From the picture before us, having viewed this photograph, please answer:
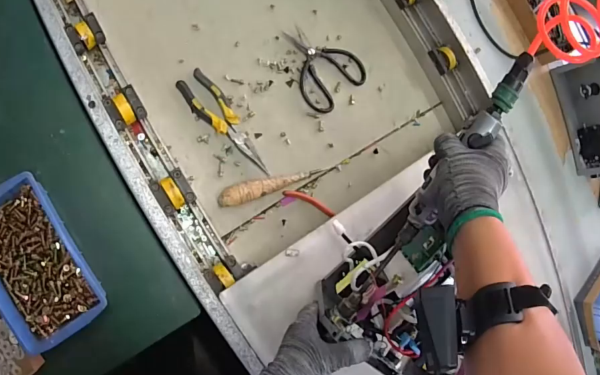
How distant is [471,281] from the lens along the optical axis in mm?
322

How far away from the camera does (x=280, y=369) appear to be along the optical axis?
41.3cm

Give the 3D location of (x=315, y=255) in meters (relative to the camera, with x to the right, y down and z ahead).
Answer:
(0.023, 0.097, 0.586)

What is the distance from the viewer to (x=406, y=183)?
64.4cm

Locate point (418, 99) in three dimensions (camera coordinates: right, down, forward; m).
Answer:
(0.228, -0.171, 0.752)

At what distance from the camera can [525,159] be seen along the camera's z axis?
727 mm

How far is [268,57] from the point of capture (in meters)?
0.661

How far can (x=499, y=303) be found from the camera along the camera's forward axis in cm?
28.3

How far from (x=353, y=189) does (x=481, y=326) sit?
421 millimetres

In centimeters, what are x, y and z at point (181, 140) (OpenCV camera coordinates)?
(-18.1, -7.3, 60.8)

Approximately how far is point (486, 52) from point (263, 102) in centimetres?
45.0

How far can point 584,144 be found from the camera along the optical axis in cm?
78.2

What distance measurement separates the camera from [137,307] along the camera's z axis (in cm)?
48.9

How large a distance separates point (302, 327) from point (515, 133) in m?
0.567

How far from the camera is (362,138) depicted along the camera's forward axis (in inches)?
27.83

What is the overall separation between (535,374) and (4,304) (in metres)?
0.558

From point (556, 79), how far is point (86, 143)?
93.6cm

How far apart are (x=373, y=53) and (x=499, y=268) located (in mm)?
530
